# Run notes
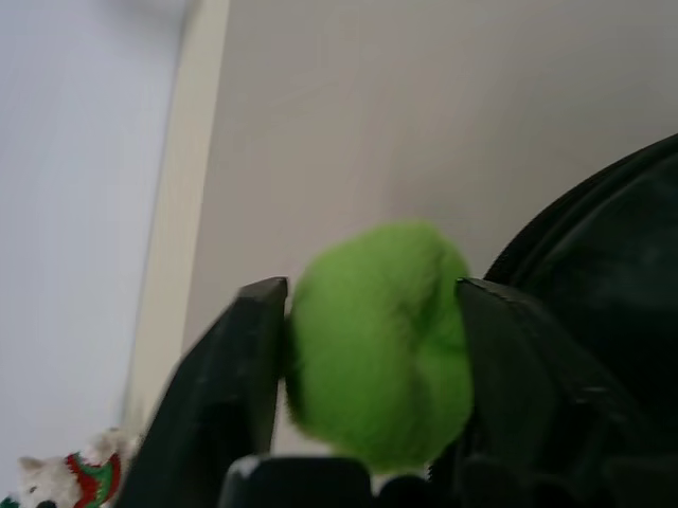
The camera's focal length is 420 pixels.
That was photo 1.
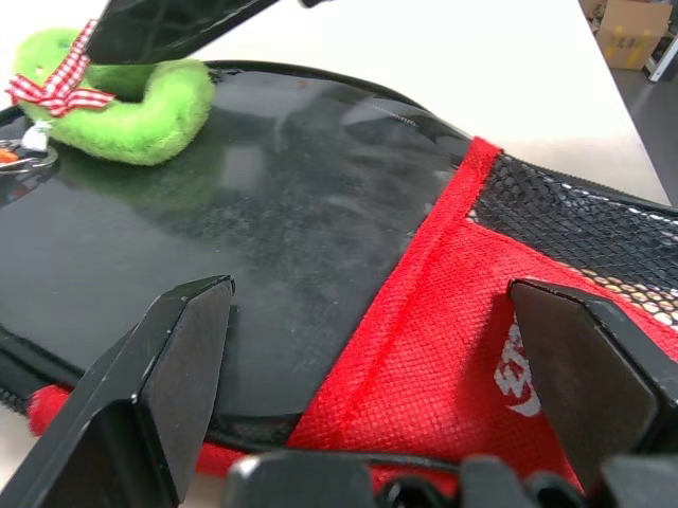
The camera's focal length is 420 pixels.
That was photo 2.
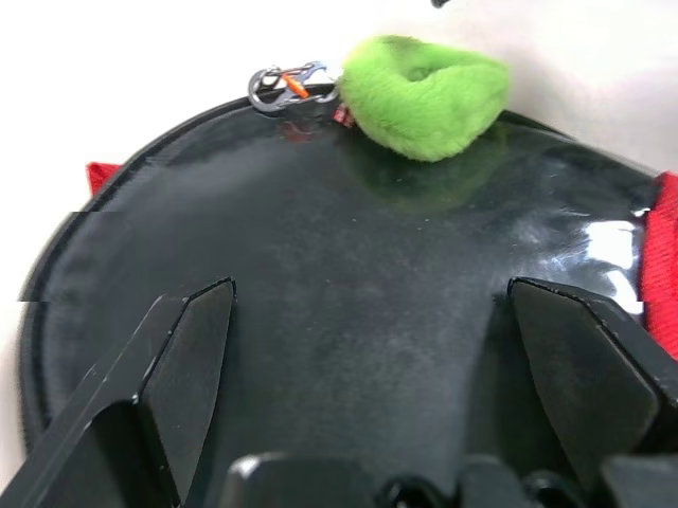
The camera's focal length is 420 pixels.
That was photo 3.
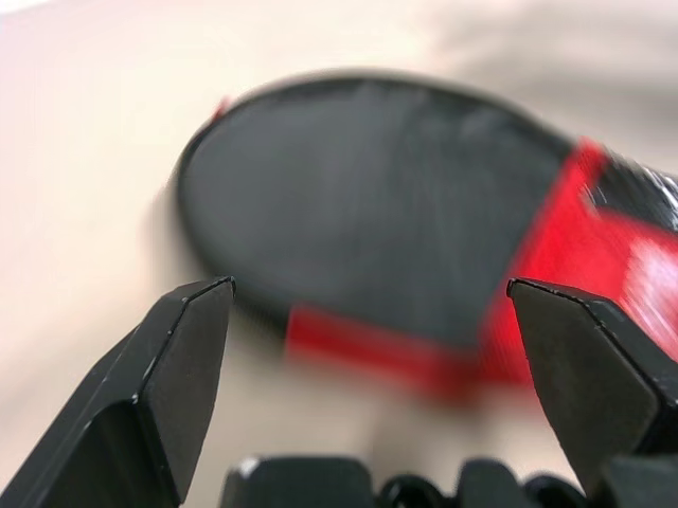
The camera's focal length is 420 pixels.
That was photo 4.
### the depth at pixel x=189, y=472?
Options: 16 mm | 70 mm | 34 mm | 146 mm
70 mm

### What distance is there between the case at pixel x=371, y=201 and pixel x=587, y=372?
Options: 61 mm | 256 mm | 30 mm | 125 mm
125 mm

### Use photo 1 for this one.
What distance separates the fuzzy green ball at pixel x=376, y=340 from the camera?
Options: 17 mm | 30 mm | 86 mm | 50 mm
86 mm

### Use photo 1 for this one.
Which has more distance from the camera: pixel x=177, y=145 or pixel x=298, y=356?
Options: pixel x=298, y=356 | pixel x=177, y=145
pixel x=177, y=145

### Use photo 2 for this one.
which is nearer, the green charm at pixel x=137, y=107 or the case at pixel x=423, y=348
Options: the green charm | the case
the case

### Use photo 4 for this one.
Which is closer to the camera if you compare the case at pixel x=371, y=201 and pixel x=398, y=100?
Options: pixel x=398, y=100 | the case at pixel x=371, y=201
the case at pixel x=371, y=201

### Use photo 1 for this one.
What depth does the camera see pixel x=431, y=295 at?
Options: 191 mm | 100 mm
100 mm

